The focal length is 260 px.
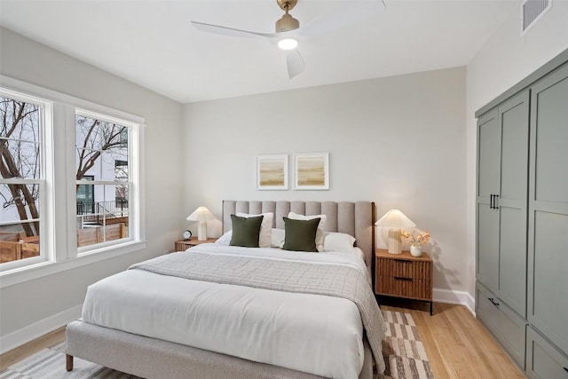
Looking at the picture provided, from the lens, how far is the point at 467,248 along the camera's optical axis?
309 cm

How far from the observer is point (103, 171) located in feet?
10.7

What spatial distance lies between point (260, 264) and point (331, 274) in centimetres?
66

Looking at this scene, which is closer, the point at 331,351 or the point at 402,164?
the point at 331,351

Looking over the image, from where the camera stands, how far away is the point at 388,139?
11.0ft

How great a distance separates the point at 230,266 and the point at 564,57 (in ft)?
8.76

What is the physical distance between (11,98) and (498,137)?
4.40m

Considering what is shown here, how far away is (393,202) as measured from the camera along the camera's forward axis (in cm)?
333

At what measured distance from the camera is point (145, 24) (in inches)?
88.1

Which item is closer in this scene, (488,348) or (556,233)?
(556,233)

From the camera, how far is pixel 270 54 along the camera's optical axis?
9.02 feet

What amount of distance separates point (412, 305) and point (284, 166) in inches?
93.3

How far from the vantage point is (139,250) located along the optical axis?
3.60 metres

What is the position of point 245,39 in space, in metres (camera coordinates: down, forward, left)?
(-1.41, 2.46, 0.36)

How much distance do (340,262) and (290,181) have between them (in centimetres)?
161

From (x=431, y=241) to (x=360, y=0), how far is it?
281 cm

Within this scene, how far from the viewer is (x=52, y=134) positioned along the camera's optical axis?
2.61 meters

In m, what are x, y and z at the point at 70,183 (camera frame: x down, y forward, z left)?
(-0.07, 2.76, 2.25)

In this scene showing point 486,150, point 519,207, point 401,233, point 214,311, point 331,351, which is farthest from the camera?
point 401,233

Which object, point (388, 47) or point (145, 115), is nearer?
point (388, 47)

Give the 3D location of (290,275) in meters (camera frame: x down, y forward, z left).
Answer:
(0.68, 2.06, -0.05)

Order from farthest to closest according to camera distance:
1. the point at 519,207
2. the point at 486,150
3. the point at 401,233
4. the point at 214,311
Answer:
the point at 401,233 → the point at 486,150 → the point at 519,207 → the point at 214,311

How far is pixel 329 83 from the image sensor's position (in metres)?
3.55
